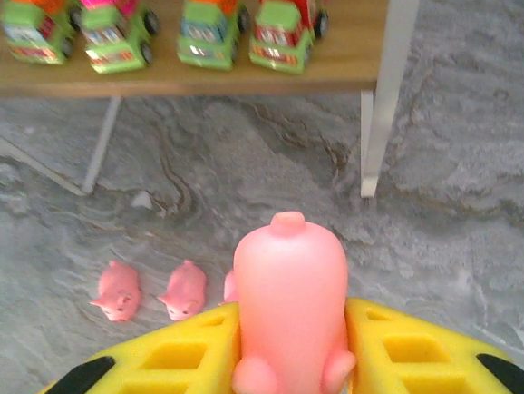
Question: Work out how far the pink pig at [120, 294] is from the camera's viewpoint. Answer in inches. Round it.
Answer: 11

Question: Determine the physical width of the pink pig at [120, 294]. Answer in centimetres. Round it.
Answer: 4

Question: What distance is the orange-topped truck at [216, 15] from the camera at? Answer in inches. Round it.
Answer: 7

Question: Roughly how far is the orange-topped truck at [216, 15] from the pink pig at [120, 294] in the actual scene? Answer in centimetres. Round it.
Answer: 23

